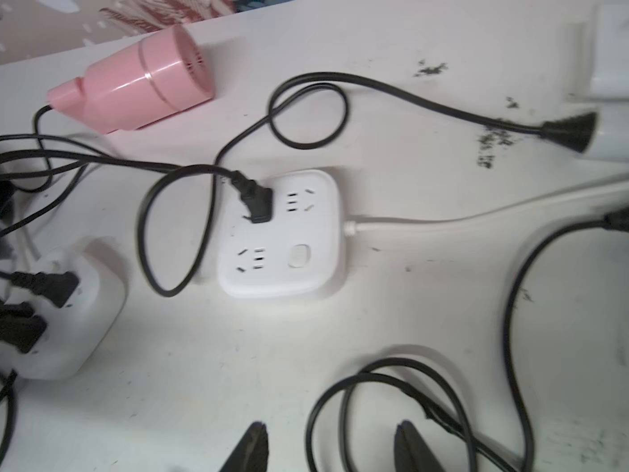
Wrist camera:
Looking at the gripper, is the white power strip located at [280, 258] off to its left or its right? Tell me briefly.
Left, that's it.
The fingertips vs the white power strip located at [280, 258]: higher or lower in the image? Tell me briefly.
In the image, the fingertips appear lower than the white power strip located at [280, 258].
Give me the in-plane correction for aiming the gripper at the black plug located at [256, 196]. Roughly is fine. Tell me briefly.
6 cm to the left and 3 cm up, roughly.
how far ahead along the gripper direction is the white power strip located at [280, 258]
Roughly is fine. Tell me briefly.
Around 14 cm forward.
